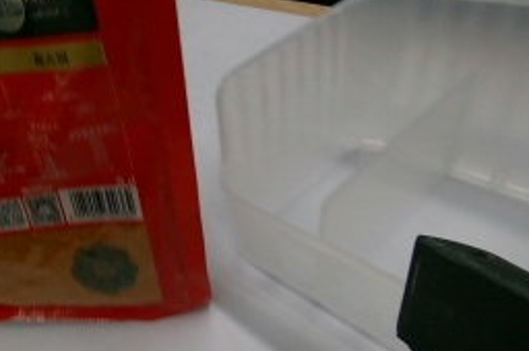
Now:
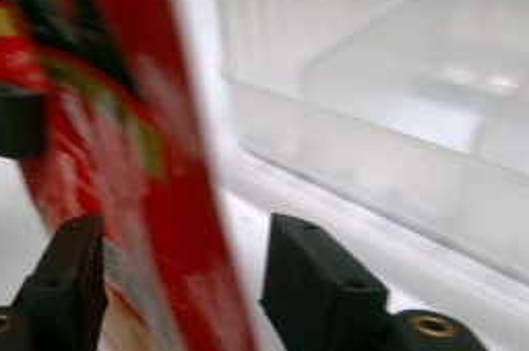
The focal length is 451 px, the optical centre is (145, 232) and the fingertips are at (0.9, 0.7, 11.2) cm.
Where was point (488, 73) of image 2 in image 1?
[514, 176]
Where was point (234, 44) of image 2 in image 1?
[234, 147]
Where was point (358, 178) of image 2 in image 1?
[382, 323]
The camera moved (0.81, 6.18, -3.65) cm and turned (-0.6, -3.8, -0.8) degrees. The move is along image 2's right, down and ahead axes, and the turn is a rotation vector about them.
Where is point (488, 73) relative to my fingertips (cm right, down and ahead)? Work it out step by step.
Same point in image 1: (514, 176)
Lens distortion: small
With the camera's turn undone = (514, 176) rotated by (0.6, 3.8, 0.8) degrees = (568, 173)
Disparity in y = 173 - 73 = 100 px
Pixels from centre = 173 - 232 = -59 px
Depth = (focal length * move down - pixels from centre * move ahead) / disparity = (451 * 6.18 - (-59) * (-3.65)) / 100 = (2787.18 - 215.35) / 100 = 2571.83 / 100 = 25.7 cm
Right of the camera ~ 19.7 cm
Down from the camera ~ -9.3 cm
Offset = (right, down, depth) - fingertips = (19.7, -9.3, 25.7) - (0.9, 0.7, 11.2) = (18.8, -10.0, 14.5) cm
Is that point where the fingertips would close? no
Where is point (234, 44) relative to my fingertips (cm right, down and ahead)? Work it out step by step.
Same point in image 1: (234, 147)
Lens distortion: small
With the camera's turn undone = (234, 147) rotated by (0.6, 3.8, 0.8) degrees = (267, 142)
Disparity in y = 142 - 44 = 98 px
Pixels from centre = 142 - 232 = -90 px
Depth = (focal length * move down - pixels from centre * move ahead) / disparity = (451 * 6.18 - (-90) * (-3.65)) / 98 = (2787.18 - 328.5) / 98 = 2458.68 / 98 = 25.1 cm
Right of the camera = (x - centre x) * depth / focal length = (234 - 145) * 25.1 / 451 = 5.0 cm
Down from the camera = (y - centre y) * depth / focal length = (44 - 232) * 25.1 / 451 = -10.5 cm
Offset = (right, down, depth) - fingertips = (5.0, -10.5, 25.1) - (0.9, 0.7, 11.2) = (4.1, -11.2, 13.9) cm
Is that point where the fingertips would close? no
